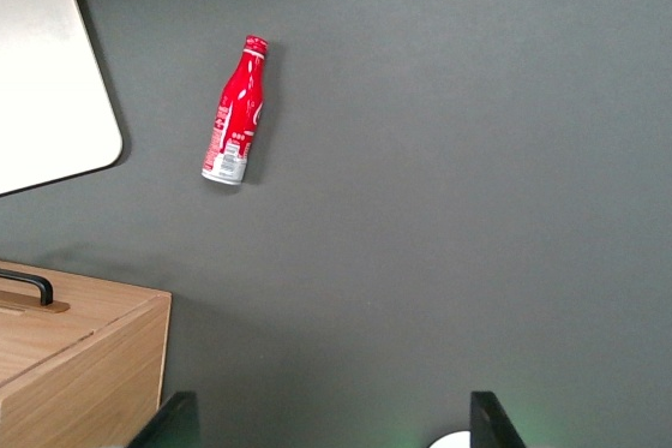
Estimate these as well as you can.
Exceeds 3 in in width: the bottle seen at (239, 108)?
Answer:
no
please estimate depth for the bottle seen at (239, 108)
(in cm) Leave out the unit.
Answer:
58.3
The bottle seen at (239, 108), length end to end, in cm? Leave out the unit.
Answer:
18.8
